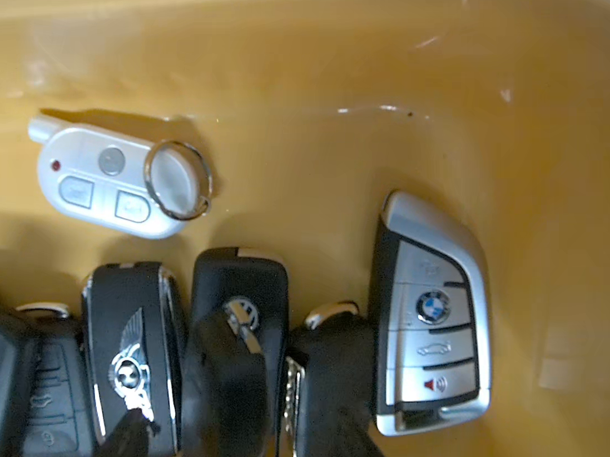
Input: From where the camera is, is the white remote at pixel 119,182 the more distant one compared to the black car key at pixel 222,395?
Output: Yep
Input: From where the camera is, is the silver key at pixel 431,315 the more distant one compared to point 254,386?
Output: Yep
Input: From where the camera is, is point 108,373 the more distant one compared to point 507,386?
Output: Nope
